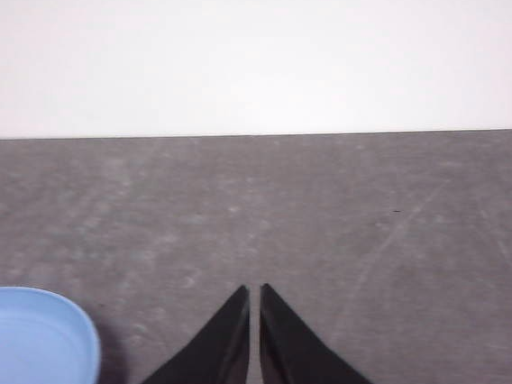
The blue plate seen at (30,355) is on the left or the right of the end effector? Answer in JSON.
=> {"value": "left"}
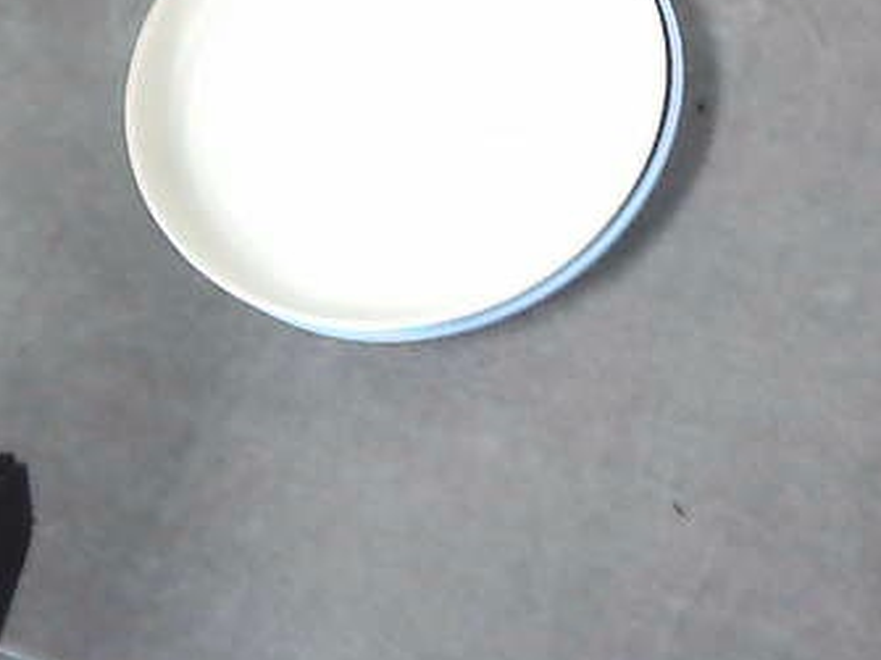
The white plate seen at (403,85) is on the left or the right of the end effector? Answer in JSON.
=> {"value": "left"}
